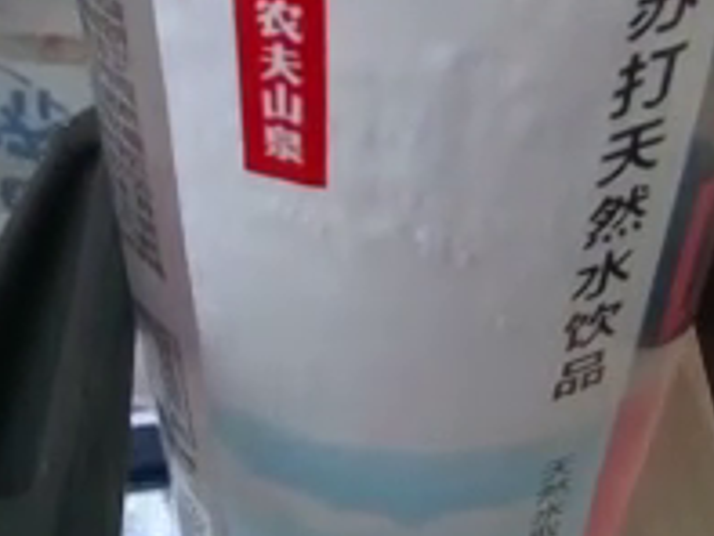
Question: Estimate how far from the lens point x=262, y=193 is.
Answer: 83 mm

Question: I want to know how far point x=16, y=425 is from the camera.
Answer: 85 mm

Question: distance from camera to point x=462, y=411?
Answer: 99 mm

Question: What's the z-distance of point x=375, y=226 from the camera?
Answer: 83 mm

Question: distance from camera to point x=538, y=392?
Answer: 99 mm

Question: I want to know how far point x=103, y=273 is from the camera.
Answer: 100 mm

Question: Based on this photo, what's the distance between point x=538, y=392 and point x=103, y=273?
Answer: 38 mm

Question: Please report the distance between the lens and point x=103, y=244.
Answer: 102 mm

